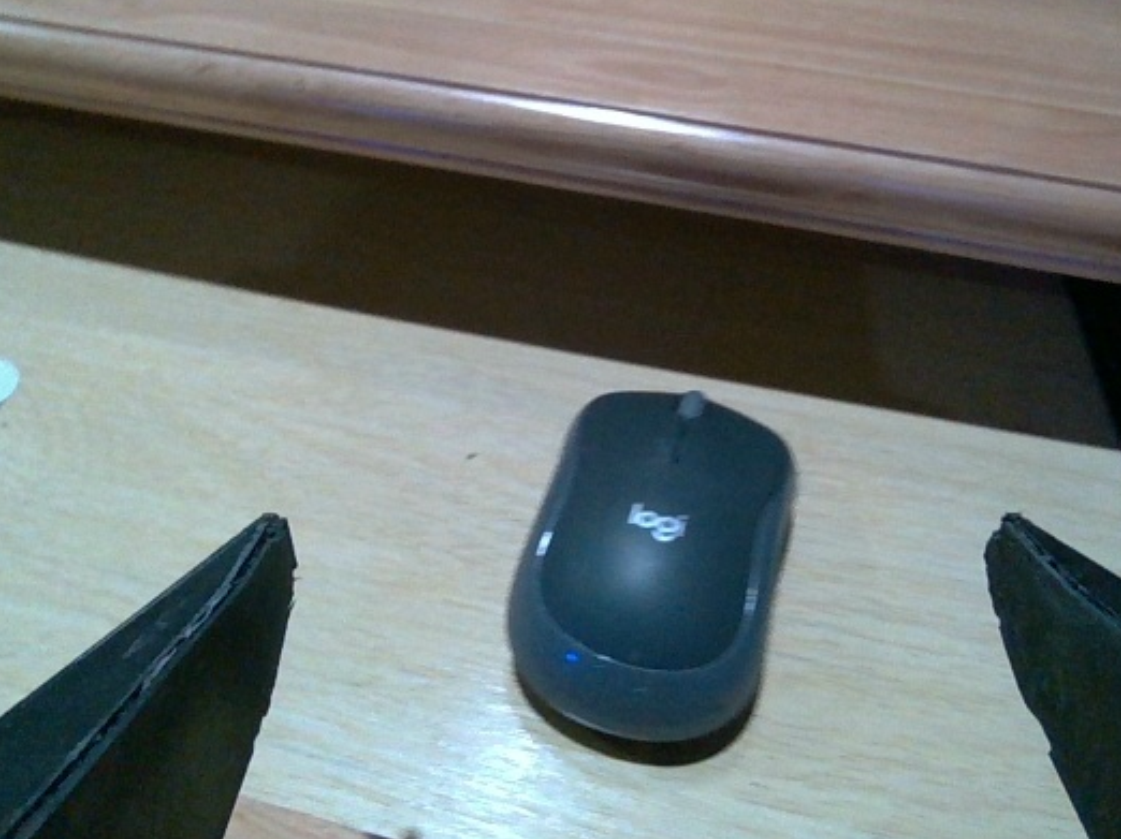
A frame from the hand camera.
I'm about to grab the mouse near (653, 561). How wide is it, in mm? roughly 55 mm
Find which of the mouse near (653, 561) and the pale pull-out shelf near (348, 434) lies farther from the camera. The pale pull-out shelf, it's more distant.
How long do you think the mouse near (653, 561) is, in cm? I'd say 8.4 cm.
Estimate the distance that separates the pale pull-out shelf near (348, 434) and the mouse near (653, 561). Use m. ~0.103 m
